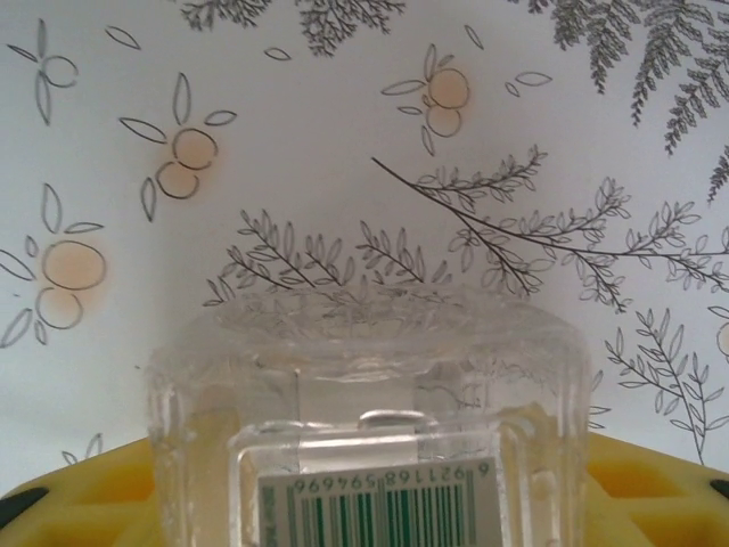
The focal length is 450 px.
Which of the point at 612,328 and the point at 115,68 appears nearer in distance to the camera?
the point at 115,68

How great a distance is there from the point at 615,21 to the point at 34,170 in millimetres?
143

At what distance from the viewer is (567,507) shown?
6.5 cm

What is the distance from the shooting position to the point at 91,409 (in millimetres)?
100

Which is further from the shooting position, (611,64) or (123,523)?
(611,64)

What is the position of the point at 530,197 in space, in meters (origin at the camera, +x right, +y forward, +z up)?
(0.041, 0.112, 0.019)

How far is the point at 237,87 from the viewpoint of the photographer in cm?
10.0

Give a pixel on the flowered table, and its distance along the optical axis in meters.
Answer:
[343, 148], 0.104 meters

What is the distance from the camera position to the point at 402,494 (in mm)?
55

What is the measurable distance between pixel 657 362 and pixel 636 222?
39mm

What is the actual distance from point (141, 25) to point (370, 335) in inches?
3.33

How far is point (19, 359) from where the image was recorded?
0.318 ft

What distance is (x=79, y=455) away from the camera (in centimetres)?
10.0

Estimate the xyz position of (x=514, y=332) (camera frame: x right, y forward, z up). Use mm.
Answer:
(37, 111, -15)

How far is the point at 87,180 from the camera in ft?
0.32

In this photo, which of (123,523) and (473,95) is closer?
(123,523)

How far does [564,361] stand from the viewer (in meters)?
0.12

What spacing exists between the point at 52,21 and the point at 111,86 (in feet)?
0.06

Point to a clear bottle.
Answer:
[371, 375]
